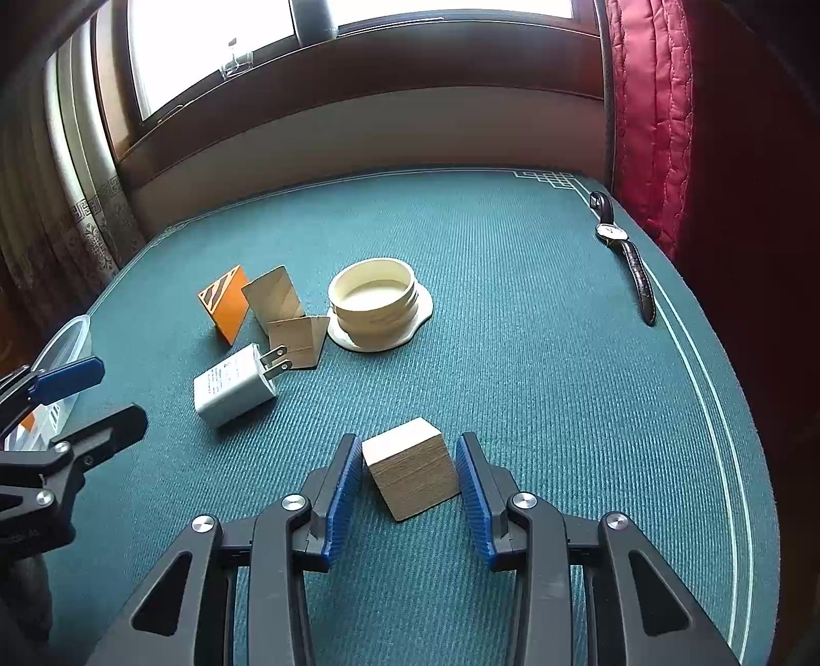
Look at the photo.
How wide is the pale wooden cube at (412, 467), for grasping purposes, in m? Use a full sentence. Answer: The estimated width of the pale wooden cube at (412, 467) is 0.03 m.
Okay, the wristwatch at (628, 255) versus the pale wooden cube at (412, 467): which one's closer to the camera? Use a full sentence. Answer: Of the pale wooden cube at (412, 467) and the wristwatch at (628, 255), the one nearer the lens is the pale wooden cube.
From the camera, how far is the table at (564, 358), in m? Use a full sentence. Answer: The estimated depth of the table at (564, 358) from the camera is 0.15 m.
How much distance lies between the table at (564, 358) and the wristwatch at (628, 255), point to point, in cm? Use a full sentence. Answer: Measured point to point, the table at (564, 358) and the wristwatch at (628, 255) are 11 cm apart.
